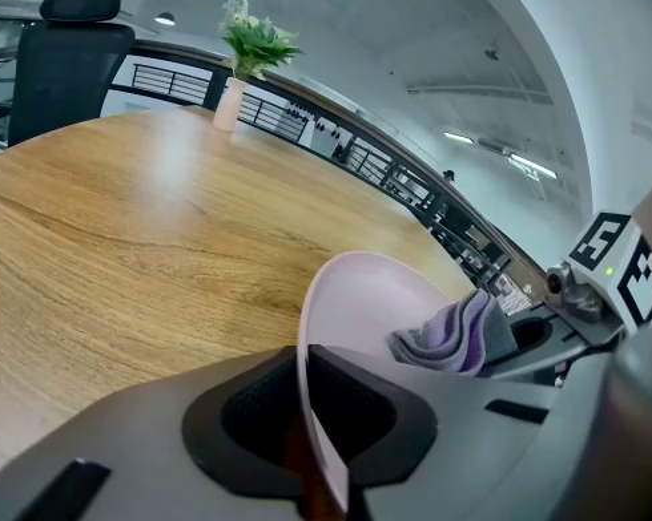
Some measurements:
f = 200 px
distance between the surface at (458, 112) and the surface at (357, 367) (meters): 6.415
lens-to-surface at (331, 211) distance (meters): 0.338
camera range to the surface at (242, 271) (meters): 0.147
